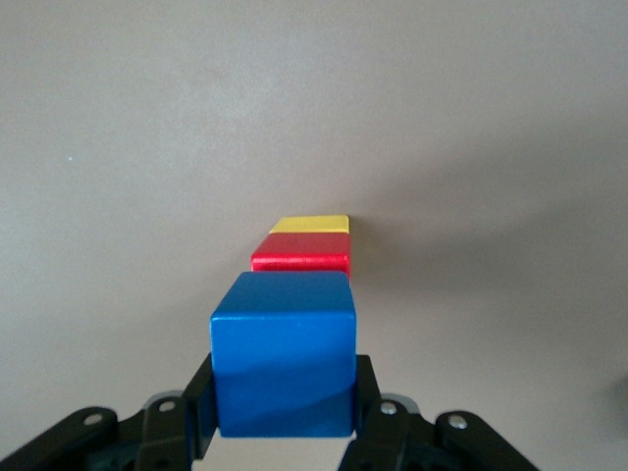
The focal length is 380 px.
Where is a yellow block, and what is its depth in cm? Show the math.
Position in the image: (337, 223)
Opposite edges: (277, 224), (348, 224)
Span in the image = 348 - 277 = 71 px
Actual span ≈ 5.0 cm
Depth = focal length × actual span / span in the image = 380 × 5.0 / 71 = 26.8 cm
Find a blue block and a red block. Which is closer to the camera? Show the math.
Blue block: at (282, 328), depth ≈ 13.0 cm
Red block: at (285, 250), depth ≈ 19.6 cm
Compare the depths: 13.0 < 19.6
Answer: blue block
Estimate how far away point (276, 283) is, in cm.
16.2
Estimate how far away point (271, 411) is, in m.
0.13
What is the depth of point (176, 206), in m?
0.29
